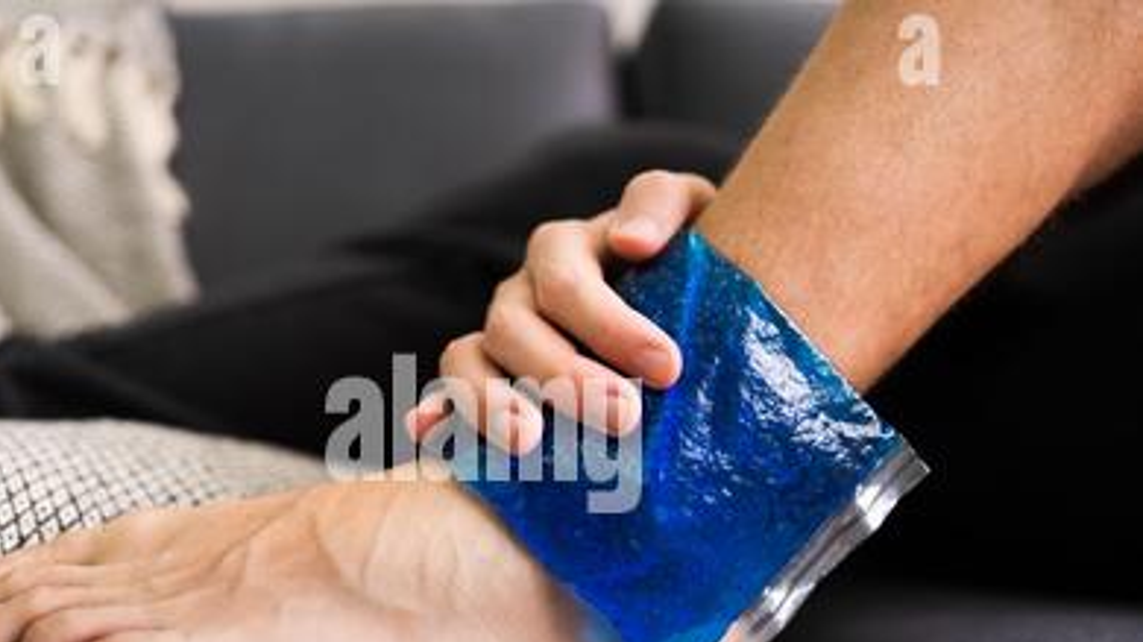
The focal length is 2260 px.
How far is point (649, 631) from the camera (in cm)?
68.8
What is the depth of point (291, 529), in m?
0.740
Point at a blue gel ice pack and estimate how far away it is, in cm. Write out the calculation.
Position in the image: (704, 473)
Edges: (593, 614), (810, 344)
Size in the image = √((810 − 593)² + (614 − 344)²) = 346 px
Actual size ≈ 10.5 cm
Distance from the camera = focal length × actual size / size in the image = 2260 × 10.5 / 346 = 68.6 cm
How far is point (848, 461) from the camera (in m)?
0.684
